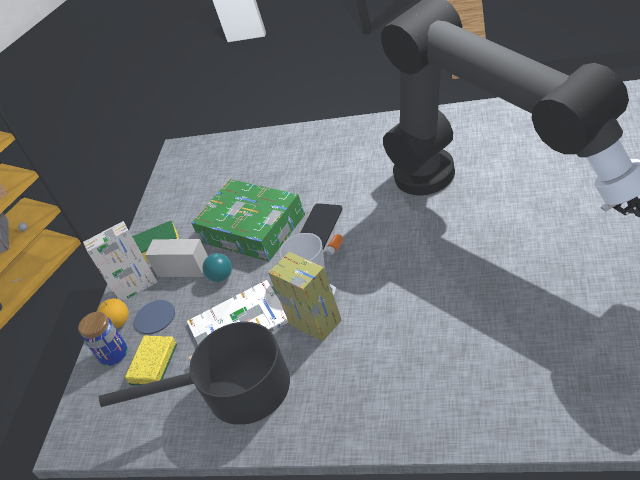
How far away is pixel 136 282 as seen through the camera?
5.715 ft

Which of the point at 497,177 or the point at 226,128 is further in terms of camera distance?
the point at 226,128

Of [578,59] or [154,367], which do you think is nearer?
[154,367]

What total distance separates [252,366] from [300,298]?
18.0 cm

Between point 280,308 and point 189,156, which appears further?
point 189,156

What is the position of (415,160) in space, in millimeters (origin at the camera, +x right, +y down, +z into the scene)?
(206, -172, 1687)

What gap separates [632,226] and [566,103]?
44.1cm

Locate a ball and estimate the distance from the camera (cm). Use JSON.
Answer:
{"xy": [217, 267], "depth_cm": 167.8}

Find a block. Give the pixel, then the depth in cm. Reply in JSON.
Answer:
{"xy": [176, 257], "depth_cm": 171.8}

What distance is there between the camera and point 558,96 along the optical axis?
125.0cm

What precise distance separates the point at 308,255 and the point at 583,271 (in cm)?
55.7

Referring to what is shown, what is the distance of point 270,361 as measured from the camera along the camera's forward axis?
152.6cm

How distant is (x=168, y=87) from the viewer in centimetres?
368.2

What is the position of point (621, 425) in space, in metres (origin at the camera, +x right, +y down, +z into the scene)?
(0.489, 0.301, 1.266)

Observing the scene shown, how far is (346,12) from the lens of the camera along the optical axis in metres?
3.790

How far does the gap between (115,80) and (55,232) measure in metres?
1.101

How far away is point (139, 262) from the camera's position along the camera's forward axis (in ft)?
5.629

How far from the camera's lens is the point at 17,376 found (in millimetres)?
2574

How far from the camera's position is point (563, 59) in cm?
310.3
